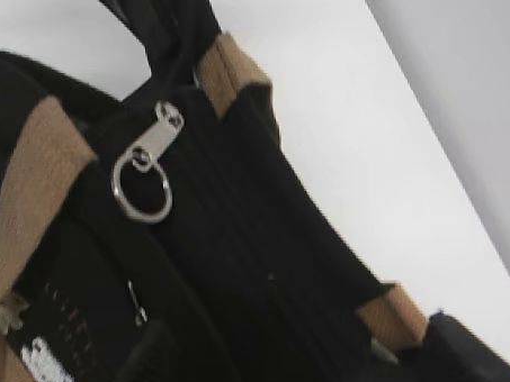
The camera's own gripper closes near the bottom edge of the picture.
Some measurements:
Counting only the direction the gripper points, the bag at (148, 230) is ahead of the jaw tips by 8 centimetres.
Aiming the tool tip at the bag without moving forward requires 5 centimetres to the left and 0 centimetres up.
